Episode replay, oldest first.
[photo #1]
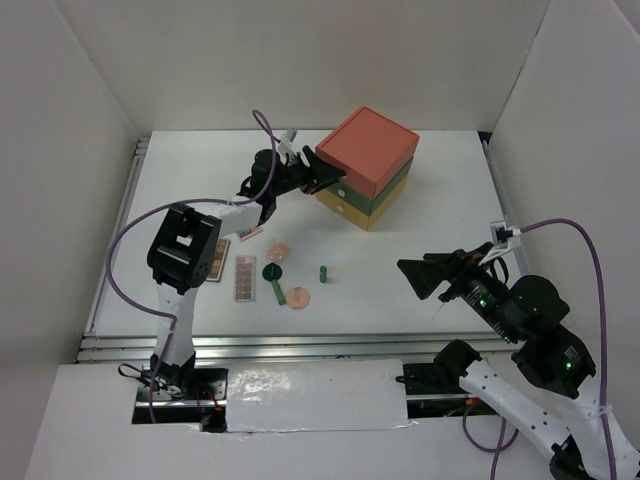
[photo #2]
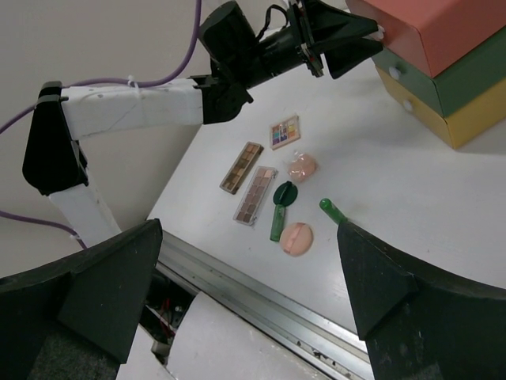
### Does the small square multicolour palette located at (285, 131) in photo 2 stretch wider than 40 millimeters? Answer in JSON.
{"estimate": true}

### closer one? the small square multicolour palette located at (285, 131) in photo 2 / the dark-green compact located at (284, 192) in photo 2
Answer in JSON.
{"estimate": "dark-green compact"}

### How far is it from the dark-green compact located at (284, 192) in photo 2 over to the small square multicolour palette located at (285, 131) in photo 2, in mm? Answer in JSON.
{"estimate_mm": 166}

